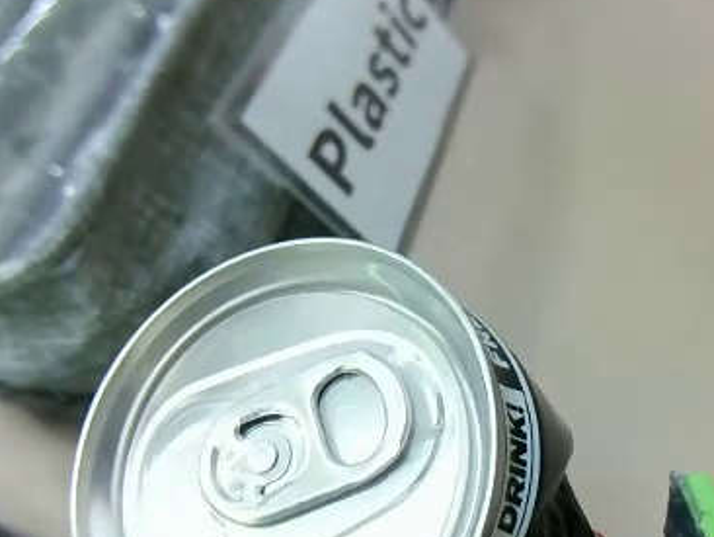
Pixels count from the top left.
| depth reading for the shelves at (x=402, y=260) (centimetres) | can't see any shelves |
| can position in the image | (x=315, y=471) |
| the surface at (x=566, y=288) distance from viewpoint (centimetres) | 21.7 |
